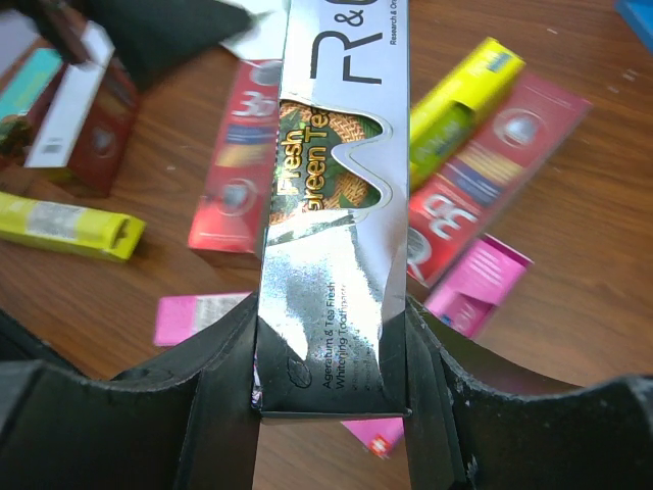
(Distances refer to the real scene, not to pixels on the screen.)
<question>How much distance lies between point (515, 316) and point (557, 272), point to point?</question>
<answer>48 millimetres</answer>
<question>For this photo, is point (515, 316) or point (162, 445) closer to the camera?</question>
<answer>point (162, 445)</answer>
<question>Measure how much further back point (512, 162) is relative to point (111, 412).</question>
<answer>245 millimetres</answer>
<question>I'd like to know the distance between point (244, 417) and point (162, 445).</question>
<answer>51 millimetres</answer>
<question>Depth estimate for point (244, 417), please.</question>
<answer>110 millimetres</answer>
<question>Which of point (370, 273) or point (557, 272) is the shorter distance from the camera?</question>
<answer>point (370, 273)</answer>
